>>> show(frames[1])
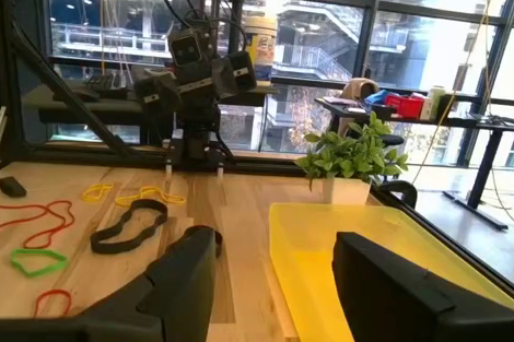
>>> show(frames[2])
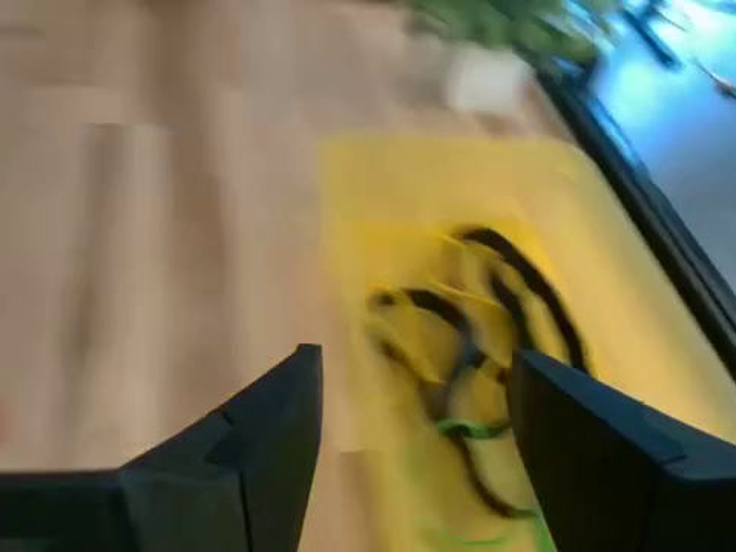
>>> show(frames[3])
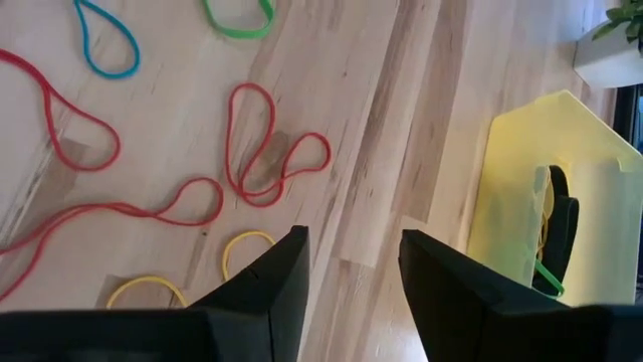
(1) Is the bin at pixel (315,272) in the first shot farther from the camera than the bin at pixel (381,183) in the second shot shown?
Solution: yes
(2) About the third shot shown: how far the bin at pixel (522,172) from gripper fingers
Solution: 9.6 in
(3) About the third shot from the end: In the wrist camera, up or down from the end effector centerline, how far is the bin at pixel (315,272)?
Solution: down 8.1 in
